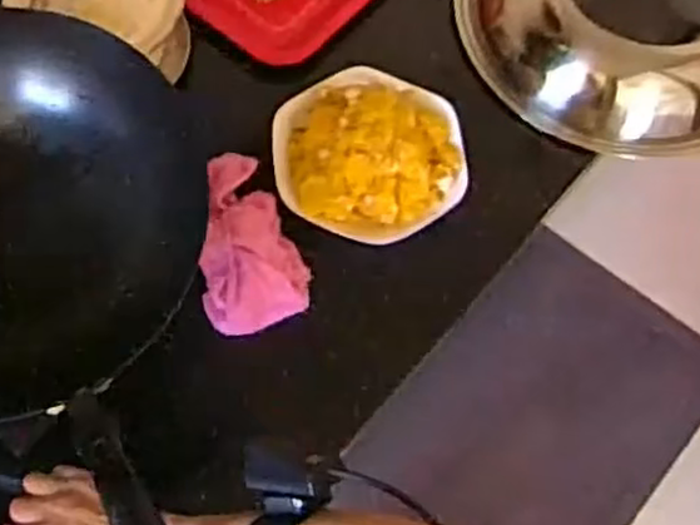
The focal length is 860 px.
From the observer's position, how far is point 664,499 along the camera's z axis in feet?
5.49

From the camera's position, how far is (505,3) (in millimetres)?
1012

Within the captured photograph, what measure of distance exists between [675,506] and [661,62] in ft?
3.15

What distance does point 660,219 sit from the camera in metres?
2.09

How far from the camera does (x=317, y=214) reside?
86.2cm

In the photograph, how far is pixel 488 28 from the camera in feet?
3.36

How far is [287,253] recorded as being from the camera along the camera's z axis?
0.86 m

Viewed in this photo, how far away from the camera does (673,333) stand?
5.925 ft

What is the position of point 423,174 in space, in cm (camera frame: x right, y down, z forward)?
(6.5, -8.4, 87.0)

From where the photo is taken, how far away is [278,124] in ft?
2.93

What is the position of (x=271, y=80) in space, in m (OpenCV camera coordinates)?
(-0.097, -0.206, 0.992)

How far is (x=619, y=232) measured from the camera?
6.874 feet

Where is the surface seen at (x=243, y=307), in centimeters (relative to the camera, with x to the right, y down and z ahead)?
(-10.4, 4.3, 80.1)
